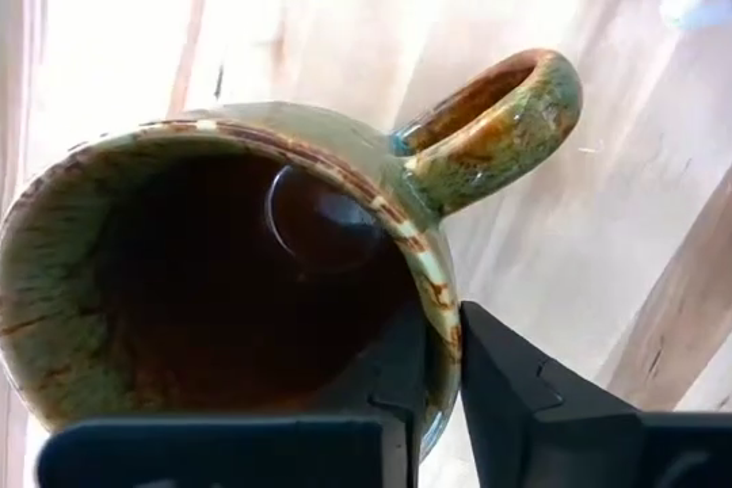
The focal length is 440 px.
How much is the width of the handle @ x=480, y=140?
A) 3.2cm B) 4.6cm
B) 4.6cm

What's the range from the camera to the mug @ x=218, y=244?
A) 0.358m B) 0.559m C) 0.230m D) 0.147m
D) 0.147m

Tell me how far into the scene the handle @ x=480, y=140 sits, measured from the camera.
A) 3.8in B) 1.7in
A) 3.8in

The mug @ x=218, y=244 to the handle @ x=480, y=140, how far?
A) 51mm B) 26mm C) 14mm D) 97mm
D) 97mm

